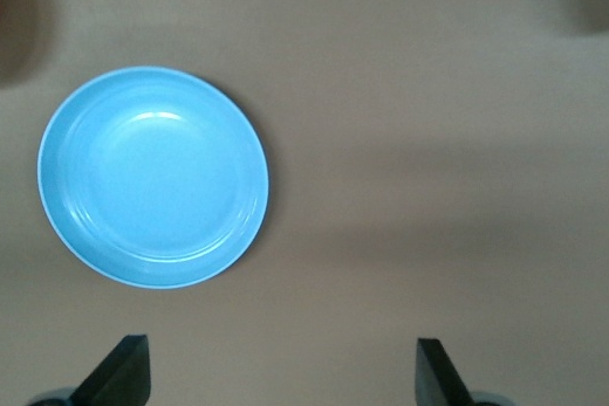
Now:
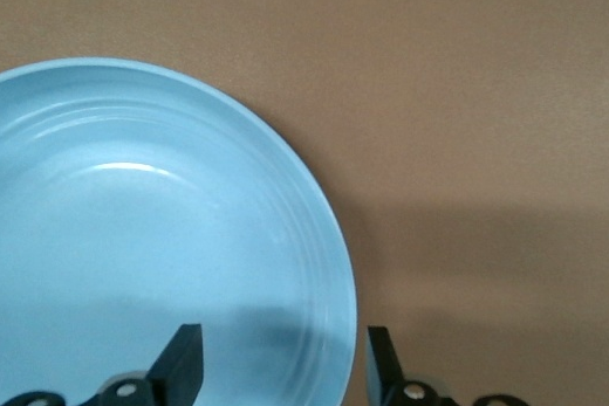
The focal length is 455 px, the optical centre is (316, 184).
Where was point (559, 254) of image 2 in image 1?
[363, 132]
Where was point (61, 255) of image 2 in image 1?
[130, 159]
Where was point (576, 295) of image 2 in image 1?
[374, 150]
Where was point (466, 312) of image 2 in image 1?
[323, 164]
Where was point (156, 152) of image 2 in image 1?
[167, 105]
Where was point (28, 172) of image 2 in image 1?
[108, 122]
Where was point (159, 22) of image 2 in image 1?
[158, 42]
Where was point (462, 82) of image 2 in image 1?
[307, 55]
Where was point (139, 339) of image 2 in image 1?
[173, 194]
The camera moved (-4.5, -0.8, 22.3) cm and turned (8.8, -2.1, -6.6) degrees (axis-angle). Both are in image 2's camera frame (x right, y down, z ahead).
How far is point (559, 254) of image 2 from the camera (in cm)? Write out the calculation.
Match in image 1: (363, 132)
Lens distortion: small
With the camera's turn undone = (363, 132) rotated by (-8.8, 2.1, 6.6) degrees = (381, 209)
Shift in x = 381 − 559 = -178 px
Pixels from centre = 381 − 316 = 65 px
Depth = (focal length × move right − pixels from centre × move ahead) ÷ shift = (455 × (-4.5) − 65 × 22.3) ÷ (-178) = (-2047.5 − 1449.5) ÷ (-178) = -3497 ÷ (-178) = 19.6 cm
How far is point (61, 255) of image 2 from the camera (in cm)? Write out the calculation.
Match in image 1: (130, 159)
Lens distortion: small
With the camera's turn undone = (130, 159) rotated by (-8.8, 2.1, 6.6) degrees = (149, 209)
Shift in x = 149 − 61 = 88 px
Pixels from centre = 149 − 316 = -167 px
Depth = (focal length × move right − pixels from centre × move ahead) ÷ shift = (455 × (-4.5) − (-167) × 22.3) ÷ 88 = (-2047.5 − (-3724.1)) ÷ 88 = 1676.6 ÷ 88 = 19.1 cm
